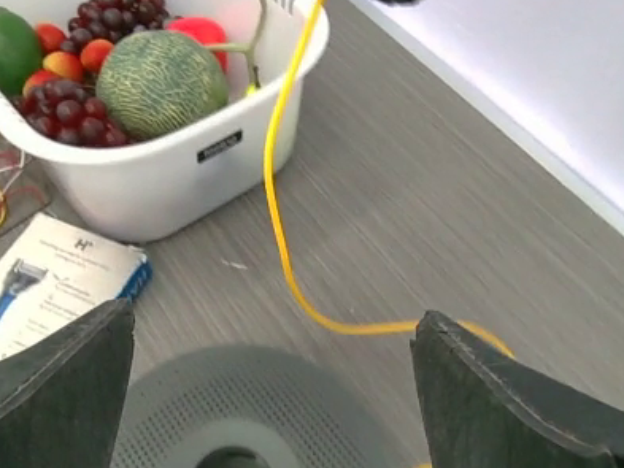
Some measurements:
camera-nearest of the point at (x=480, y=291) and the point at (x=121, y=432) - The point at (x=121, y=432)
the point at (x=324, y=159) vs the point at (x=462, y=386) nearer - The point at (x=462, y=386)
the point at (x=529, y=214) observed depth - 61.1 centimeters
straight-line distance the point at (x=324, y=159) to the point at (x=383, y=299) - 17.2 centimeters
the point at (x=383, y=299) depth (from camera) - 54.7 centimeters
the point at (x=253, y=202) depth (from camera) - 60.5 centimeters
